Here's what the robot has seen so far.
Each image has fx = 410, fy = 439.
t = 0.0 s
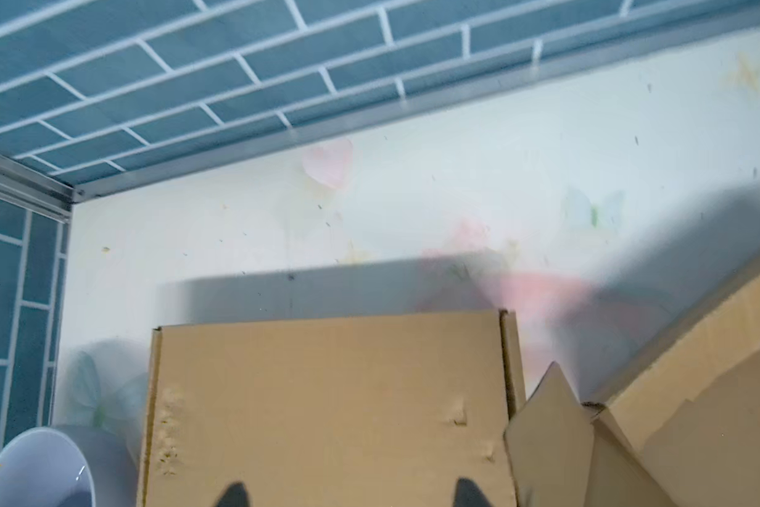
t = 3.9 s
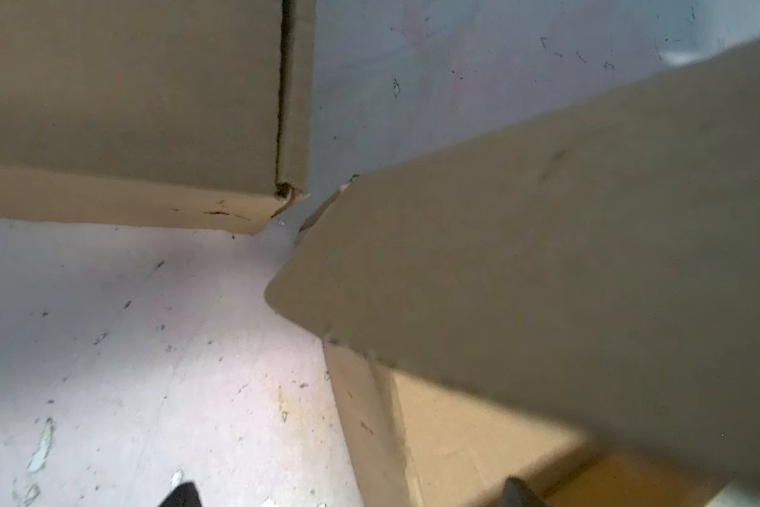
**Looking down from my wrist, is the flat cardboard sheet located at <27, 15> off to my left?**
yes

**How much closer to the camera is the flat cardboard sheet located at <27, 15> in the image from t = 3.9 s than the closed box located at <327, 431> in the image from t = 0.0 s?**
190 mm

